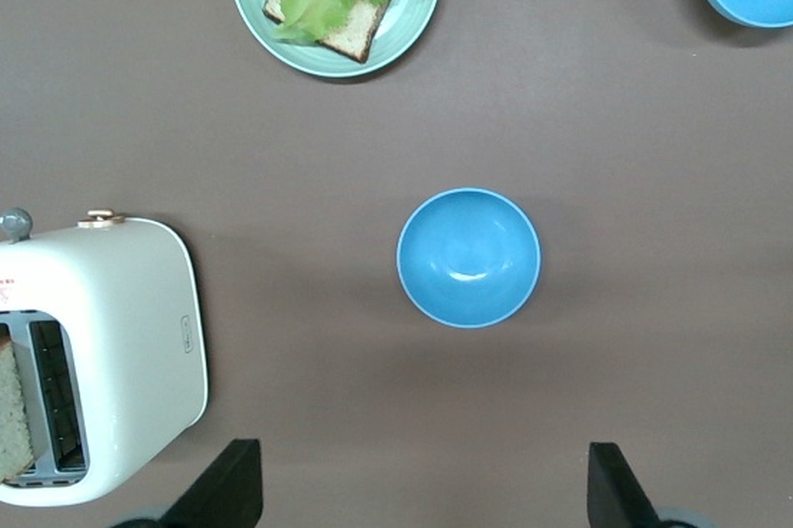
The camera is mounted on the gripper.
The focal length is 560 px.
Check: the nearer-to-toaster blue bowl at pixel 470,259 lies to the left of the end effector? Return a boolean.

false

What's the camera's distance to the nearer-to-toaster blue bowl at pixel 470,259? Answer in a sentence.

The nearer-to-toaster blue bowl at pixel 470,259 is at a depth of 56.0 cm.

To line the tool tip up with the nearer-to-toaster blue bowl at pixel 470,259, do you move up or down in the image? Answer in a sentence.

In the wrist camera image, pointing straight at the nearer-to-toaster blue bowl at pixel 470,259 requires the gripper to move up.

